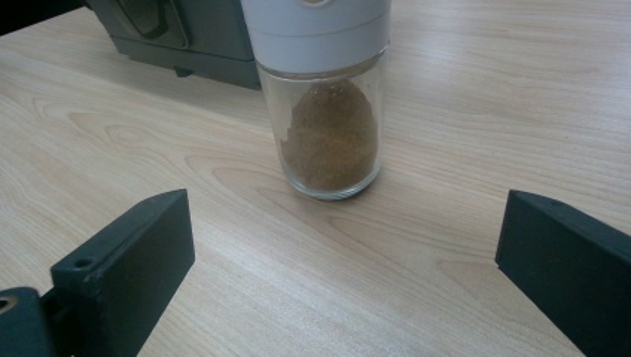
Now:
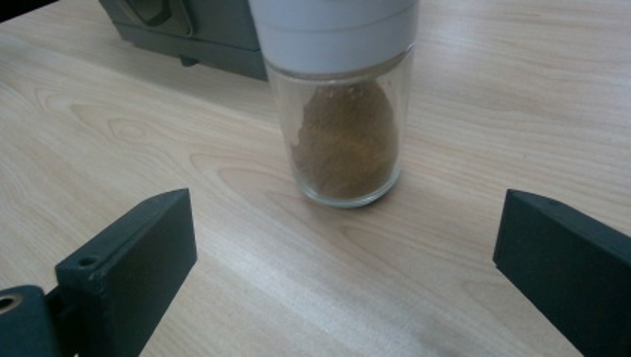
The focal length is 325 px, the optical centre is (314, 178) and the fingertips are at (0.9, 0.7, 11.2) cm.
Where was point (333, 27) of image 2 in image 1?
[316, 32]
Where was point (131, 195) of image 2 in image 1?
[130, 194]
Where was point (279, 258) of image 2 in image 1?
[269, 245]
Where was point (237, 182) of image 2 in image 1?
[230, 180]
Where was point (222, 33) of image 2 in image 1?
[216, 45]
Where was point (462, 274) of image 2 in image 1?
[436, 255]
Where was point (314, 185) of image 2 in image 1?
[302, 178]
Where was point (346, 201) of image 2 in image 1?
[331, 193]
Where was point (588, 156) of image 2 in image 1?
[549, 152]
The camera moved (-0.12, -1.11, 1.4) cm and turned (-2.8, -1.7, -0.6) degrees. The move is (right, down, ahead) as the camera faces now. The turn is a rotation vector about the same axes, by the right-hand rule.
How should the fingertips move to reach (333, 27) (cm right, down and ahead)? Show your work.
Same point in image 1: (316, 32)
Lens distortion: small
Corrected for the turn = (316, 32) rotated by (2.8, 1.7, 0.6) degrees = (327, 12)
Shift in y = 12 - 27 = -15 px
Pixels from centre = 12 - 178 = -166 px
Depth = (focal length * move down - pixels from centre * move ahead) / shift = (325 * (-1.11) - (-166) * 1.4) / (-15) = (-360.75 - (-232.4)) / (-15) = -128.35 / (-15) = 8.6 cm
Right of the camera = (x - centre x) * depth / focal length = (333 - 314) * 8.6 / 325 = 0.5 cm
Down from the camera = (y - centre y) * depth / focal length = (27 - 178) * 8.6 / 325 = -4.0 cm
Offset = (right, down, depth) - fingertips = (0.5, -4.0, 8.6) - (0.9, 0.7, 11.2) = (-0.4, -4.7, -2.6) cm
Between the fingers? no
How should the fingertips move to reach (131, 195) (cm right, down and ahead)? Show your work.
Same point in image 1: (130, 194)
Lens distortion: small
Corrected for the turn = (130, 194) rotated by (2.8, 1.7, 0.6) degrees = (143, 176)
Shift in y = 176 - 195 = -19 px
Pixels from centre = 176 - 178 = -2 px
Depth = (focal length * move down - pixels from centre * move ahead) / shift = (325 * (-1.11) - (-2) * 1.4) / (-19) = (-360.75 - (-2.8)) / (-19) = -357.95 / (-19) = 18.8 cm
Right of the camera = (x - centre x) * depth / focal length = (131 - 314) * 18.8 / 325 = -10.6 cm
Down from the camera = (y - centre y) * depth / focal length = (195 - 178) * 18.8 / 325 = 1.0 cm
Offset = (right, down, depth) - fingertips = (-10.6, 1.0, 18.8) - (0.9, 0.7, 11.2) = (-11.5, 0.3, 7.6) cm
Between the fingers? no
